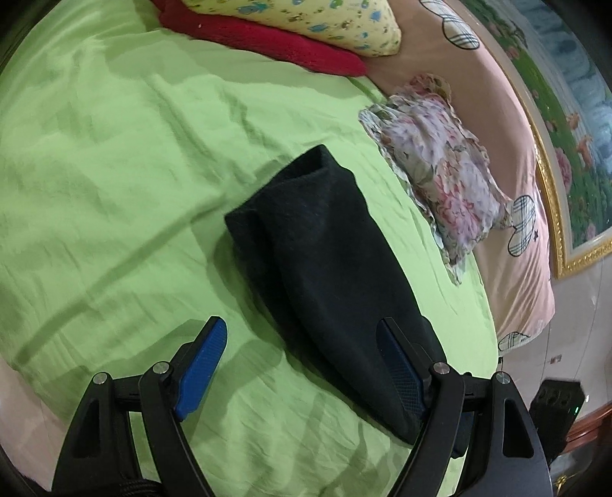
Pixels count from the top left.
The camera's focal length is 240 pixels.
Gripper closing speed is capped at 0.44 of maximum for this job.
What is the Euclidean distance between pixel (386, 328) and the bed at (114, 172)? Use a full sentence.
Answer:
The 3D distance between pixel (386, 328) and the bed at (114, 172) comes to 0.167 m.
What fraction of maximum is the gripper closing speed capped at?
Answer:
The closing speed is capped at 0.44 of maximum.
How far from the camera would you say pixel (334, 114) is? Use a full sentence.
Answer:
The distance from the camera to pixel (334, 114) is 0.314 m.
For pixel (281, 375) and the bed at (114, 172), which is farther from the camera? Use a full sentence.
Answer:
Of the pair pixel (281, 375) and the bed at (114, 172), the one farther out is pixel (281, 375).
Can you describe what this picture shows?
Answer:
A gripper with blue pads is over a light green sheet where a folded black cloth lies, with several cushions and a gold-framed picture beyond it.
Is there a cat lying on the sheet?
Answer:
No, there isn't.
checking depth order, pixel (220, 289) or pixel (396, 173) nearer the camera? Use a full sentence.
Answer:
Of pixel (396, 173) and pixel (220, 289), the one nearer the lens is pixel (220, 289).
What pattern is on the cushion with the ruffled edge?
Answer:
It has a floral pattern in pink and pale tones.
